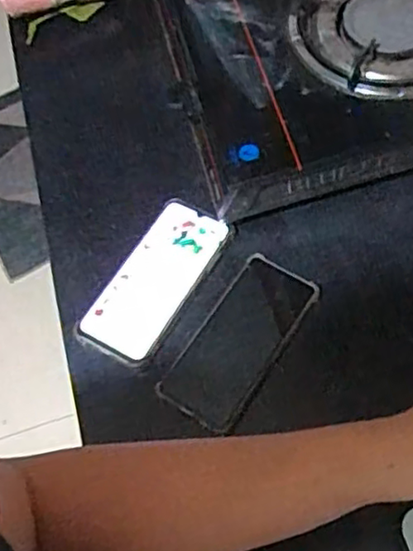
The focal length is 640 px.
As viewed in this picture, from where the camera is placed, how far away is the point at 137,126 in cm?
73.5

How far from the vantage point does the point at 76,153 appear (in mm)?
756

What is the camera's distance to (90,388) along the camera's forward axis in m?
0.591

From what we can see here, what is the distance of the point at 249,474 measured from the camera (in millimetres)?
352

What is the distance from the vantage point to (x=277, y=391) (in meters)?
0.573

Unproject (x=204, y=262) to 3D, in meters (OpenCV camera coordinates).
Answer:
(0.001, -0.015, 0.635)

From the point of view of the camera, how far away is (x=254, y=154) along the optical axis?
22.92 inches

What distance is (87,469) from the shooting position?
0.385m

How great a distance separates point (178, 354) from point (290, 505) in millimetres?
263

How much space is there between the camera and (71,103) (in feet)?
2.648

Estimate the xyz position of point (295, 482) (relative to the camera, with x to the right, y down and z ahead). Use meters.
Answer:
(0.049, 0.110, 0.341)

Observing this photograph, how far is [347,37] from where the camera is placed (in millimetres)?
621

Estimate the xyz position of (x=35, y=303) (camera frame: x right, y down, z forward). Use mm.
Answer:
(-412, 65, 1677)

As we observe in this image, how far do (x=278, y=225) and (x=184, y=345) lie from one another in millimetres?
152
